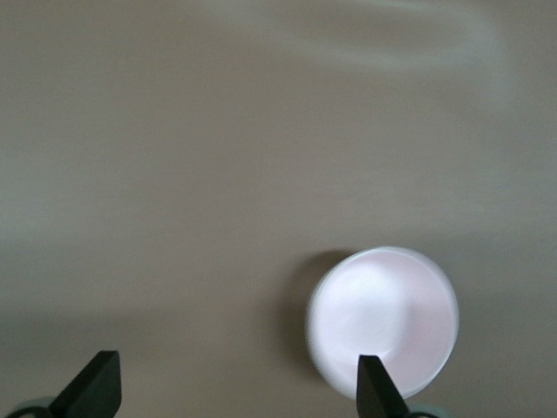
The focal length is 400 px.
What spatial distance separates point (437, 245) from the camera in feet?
1.259

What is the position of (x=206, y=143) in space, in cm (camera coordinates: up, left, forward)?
(5.7, 6.3, 35.5)

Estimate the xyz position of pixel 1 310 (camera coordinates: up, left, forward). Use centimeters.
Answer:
(-8.3, 22.7, 31.8)

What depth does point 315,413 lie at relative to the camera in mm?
354

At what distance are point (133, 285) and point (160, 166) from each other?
0.104m

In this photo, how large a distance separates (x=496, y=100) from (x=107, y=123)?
0.366 metres

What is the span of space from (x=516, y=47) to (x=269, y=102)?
25.8 centimetres

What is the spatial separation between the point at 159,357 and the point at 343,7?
356mm

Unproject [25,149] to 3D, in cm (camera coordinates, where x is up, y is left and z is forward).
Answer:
(5.0, 21.1, 33.0)

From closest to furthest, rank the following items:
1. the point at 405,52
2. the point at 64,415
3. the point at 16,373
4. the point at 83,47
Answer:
the point at 64,415 → the point at 16,373 → the point at 83,47 → the point at 405,52

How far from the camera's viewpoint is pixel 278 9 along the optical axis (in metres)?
0.374

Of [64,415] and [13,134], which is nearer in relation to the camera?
[64,415]

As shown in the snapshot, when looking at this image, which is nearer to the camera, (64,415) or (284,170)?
(64,415)

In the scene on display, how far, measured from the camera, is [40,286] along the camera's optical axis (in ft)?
1.063

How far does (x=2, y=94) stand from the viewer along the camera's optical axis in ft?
1.081

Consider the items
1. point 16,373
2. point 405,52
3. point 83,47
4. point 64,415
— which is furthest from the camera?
point 405,52

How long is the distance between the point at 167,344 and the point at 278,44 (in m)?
0.284

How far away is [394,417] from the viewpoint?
0.112 metres

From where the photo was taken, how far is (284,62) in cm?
37.2

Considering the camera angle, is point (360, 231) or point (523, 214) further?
point (523, 214)

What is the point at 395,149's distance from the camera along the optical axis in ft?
1.260

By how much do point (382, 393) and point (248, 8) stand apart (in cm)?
34.9

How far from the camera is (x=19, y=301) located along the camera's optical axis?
1.052ft
